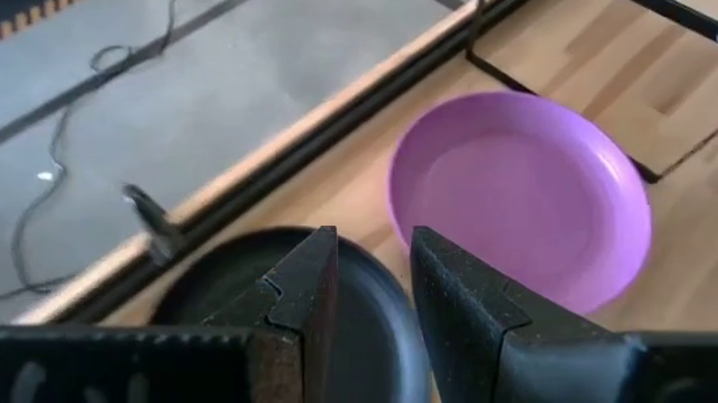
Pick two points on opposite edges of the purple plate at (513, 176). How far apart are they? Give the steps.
Actual size ≈ 19.6 cm
Edge pixels: (401, 142), (649, 241)
Size in the image = √((649 - 401)² + (241 - 142)²) = 267 px
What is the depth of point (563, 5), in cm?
46.8
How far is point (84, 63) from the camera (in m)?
1.72
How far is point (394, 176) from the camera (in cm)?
34.5
